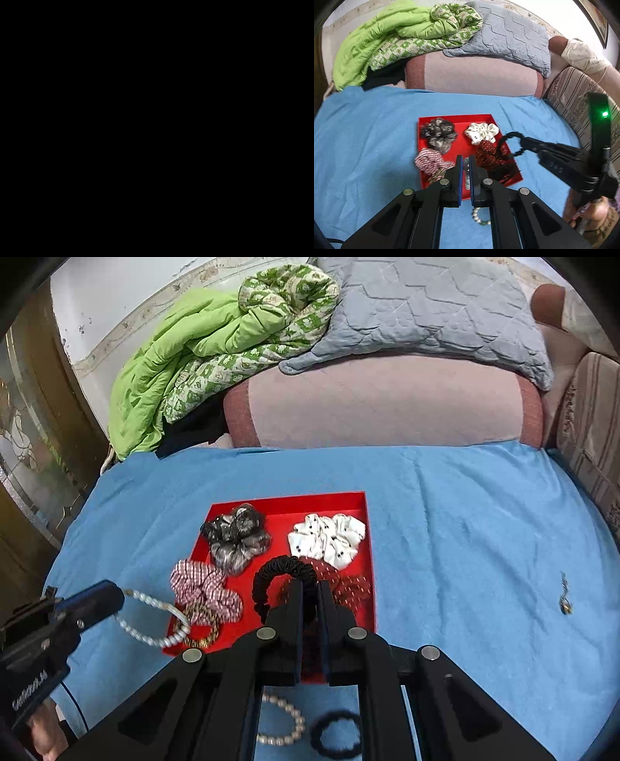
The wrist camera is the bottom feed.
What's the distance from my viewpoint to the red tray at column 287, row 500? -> The distance between the lens and the red tray at column 287, row 500 is 33.7 cm.
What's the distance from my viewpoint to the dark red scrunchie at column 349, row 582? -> The distance between the lens and the dark red scrunchie at column 349, row 582 is 23.3 cm.
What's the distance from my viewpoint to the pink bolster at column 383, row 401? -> The distance between the lens and the pink bolster at column 383, row 401 is 40.7 cm.
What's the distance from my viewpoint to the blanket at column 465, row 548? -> The distance between the lens and the blanket at column 465, row 548 is 26.0 cm.
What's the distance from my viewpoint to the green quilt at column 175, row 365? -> The distance between the lens and the green quilt at column 175, row 365 is 48.0 cm.
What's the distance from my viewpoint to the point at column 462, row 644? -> The distance between the lens and the point at column 462, row 644 is 19.0 cm.
